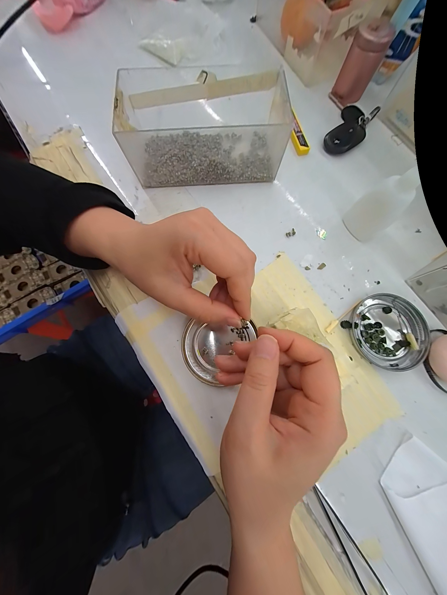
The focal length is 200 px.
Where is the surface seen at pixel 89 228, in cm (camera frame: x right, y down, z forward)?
(-11.1, -5.7, 16.6)

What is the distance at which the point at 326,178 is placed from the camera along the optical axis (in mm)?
275

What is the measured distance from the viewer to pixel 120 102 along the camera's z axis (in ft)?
0.69

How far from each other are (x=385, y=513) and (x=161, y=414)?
326 millimetres

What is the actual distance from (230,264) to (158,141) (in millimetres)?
254

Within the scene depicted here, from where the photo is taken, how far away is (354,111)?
28.4 centimetres

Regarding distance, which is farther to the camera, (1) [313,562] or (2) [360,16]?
(2) [360,16]

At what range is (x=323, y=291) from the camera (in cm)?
23.1

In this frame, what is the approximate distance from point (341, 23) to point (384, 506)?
0.54 m

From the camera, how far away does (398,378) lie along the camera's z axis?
0.21m

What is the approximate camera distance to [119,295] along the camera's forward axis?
0.728 ft

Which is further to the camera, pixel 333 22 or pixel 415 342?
pixel 333 22

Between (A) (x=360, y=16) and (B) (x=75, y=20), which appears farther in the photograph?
(B) (x=75, y=20)

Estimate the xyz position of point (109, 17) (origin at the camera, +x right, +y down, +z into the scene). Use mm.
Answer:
(-203, -501, 358)

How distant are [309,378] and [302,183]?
10.18 inches

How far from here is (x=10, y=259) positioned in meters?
0.52

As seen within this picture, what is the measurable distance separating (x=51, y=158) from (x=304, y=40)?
1.284 feet

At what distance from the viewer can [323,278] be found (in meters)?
0.23

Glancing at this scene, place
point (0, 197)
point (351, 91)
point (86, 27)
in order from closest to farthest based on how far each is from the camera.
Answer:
point (0, 197), point (351, 91), point (86, 27)

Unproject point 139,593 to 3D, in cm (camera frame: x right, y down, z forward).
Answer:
(-31.0, 110.1, 74.4)

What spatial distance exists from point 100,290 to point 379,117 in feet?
1.49

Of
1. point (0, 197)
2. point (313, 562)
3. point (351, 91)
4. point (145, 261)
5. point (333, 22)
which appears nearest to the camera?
point (145, 261)

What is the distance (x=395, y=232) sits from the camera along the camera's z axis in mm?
248
